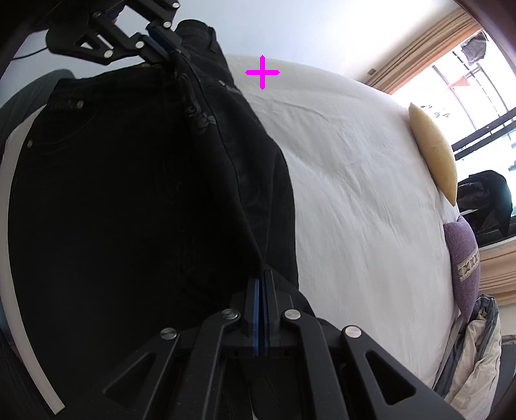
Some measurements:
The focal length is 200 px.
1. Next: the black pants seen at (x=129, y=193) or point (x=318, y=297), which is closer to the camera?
black pants seen at (x=129, y=193)
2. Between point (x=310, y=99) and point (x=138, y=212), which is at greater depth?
point (x=310, y=99)
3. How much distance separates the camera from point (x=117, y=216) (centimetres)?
14.9
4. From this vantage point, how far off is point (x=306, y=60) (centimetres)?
123.8
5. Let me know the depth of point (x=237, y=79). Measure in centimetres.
23.9
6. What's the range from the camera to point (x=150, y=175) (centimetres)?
16.5
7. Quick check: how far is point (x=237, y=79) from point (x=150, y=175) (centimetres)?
19.7
